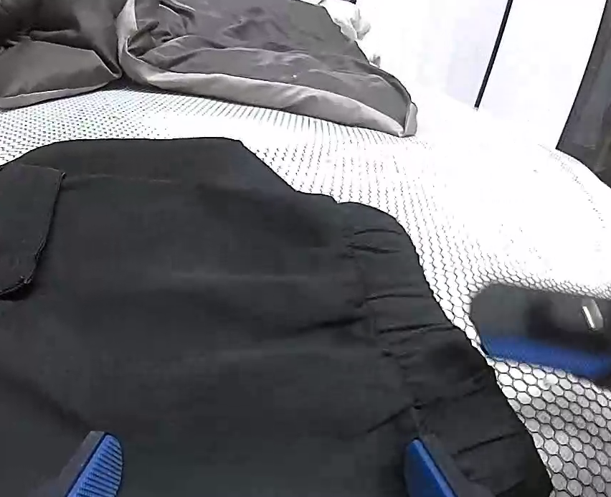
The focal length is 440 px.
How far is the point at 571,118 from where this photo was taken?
2.027m

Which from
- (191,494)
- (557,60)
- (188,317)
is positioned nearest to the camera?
(191,494)

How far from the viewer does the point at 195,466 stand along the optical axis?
131mm

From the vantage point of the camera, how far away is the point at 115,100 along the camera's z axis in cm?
61.6

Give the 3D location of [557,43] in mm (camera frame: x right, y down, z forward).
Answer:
(1343, -1139, 1883)

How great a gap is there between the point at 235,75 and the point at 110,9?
10.40 inches

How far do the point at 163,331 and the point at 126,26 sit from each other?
694 millimetres

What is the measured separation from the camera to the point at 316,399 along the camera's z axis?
6.08 inches

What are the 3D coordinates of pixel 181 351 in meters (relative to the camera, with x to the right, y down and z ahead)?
(-0.049, 0.040, 0.165)

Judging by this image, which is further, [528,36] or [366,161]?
[528,36]

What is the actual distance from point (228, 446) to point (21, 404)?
0.270 feet

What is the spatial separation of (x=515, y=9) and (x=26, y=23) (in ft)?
7.689

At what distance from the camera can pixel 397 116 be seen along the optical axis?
756 millimetres

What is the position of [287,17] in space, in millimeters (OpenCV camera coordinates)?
(-34, -616, 1054)

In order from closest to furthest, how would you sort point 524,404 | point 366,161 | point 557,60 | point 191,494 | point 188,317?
point 191,494, point 188,317, point 524,404, point 366,161, point 557,60

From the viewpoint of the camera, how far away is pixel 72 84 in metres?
0.605

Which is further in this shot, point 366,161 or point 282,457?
point 366,161

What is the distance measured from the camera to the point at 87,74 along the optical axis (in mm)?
621

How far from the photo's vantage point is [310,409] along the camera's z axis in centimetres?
15.1

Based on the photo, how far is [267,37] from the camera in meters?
0.952
